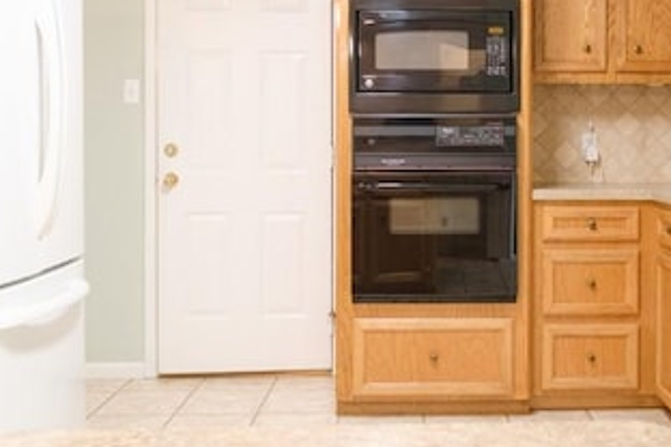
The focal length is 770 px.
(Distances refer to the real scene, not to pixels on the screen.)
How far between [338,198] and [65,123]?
1087 mm

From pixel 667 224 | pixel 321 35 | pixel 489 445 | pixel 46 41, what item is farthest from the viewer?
pixel 321 35

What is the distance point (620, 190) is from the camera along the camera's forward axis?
3.10m

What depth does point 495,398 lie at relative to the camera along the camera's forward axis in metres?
3.14

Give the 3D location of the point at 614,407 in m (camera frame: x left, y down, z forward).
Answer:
(-1.16, 0.76, 3.18)

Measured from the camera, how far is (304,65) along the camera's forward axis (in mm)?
3656

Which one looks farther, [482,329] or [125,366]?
[125,366]

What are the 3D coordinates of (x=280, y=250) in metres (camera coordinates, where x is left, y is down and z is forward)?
(0.25, 0.12, 3.77)

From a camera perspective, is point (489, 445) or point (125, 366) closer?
point (489, 445)

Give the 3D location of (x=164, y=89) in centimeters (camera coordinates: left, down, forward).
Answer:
(80, -65, 374)

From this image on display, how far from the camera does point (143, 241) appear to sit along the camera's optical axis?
3.82 meters

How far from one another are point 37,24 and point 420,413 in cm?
204

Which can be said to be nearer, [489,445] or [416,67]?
[489,445]

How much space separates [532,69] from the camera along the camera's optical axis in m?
3.19

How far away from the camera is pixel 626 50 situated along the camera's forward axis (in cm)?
323

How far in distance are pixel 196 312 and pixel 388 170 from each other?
131 centimetres

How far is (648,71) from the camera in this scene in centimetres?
324

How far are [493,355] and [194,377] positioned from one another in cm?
152

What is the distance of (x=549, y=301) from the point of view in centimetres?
312

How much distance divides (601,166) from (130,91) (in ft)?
7.43

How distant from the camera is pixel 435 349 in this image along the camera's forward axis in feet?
10.3

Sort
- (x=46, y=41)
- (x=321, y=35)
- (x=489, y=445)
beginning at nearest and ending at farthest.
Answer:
(x=489, y=445)
(x=46, y=41)
(x=321, y=35)

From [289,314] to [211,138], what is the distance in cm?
92
